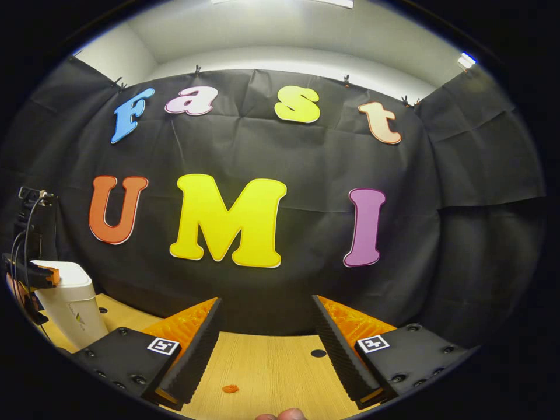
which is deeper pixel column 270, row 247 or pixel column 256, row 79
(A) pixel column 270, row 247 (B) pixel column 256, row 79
B
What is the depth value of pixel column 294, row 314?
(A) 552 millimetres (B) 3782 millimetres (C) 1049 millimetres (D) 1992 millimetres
A
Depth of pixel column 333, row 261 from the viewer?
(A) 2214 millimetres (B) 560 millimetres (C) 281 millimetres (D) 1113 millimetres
B
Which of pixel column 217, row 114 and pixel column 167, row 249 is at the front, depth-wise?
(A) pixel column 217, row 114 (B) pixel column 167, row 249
B
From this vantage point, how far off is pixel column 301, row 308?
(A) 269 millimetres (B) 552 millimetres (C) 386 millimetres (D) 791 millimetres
B
